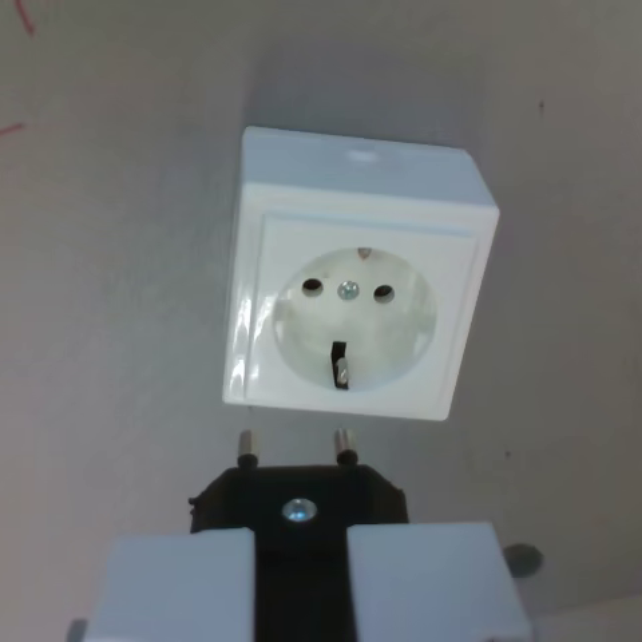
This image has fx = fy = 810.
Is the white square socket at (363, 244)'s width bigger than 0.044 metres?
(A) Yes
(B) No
(A) Yes
